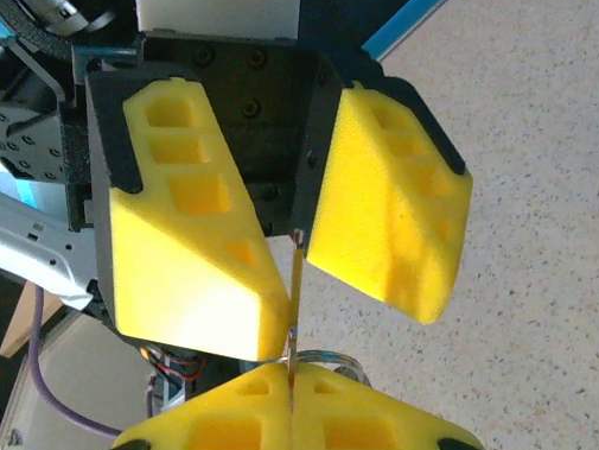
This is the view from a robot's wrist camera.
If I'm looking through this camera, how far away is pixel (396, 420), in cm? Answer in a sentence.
Pixel (396, 420) lies at roughly 7 cm from the camera.

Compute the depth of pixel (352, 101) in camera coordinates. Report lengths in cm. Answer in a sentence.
Along the camera's viewing axis, pixel (352, 101) is 12 cm out.

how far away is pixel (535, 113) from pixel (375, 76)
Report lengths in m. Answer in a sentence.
A straight line from pixel (375, 76) to pixel (535, 113) would be 0.30 m long.

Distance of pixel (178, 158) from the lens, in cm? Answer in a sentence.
The z-distance from the camera to pixel (178, 158) is 10 cm.

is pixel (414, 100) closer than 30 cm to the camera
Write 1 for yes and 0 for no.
1

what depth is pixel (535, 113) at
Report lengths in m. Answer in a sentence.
Pixel (535, 113) has a depth from the camera of 0.38 m.

